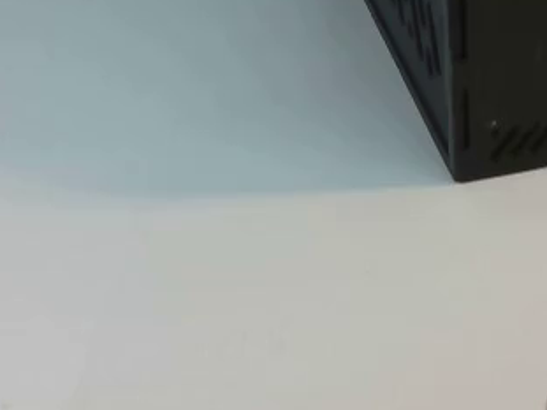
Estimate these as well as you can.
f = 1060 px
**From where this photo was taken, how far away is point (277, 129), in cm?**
Close to 42.8cm.

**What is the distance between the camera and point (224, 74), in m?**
I'd say 0.463m.

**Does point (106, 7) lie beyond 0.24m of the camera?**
yes

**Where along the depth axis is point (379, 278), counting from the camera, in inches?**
It's roughly 14.1in from the lens.

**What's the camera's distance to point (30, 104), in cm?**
About 46.6cm from the camera.

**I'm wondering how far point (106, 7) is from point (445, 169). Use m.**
It comes to 0.210m.

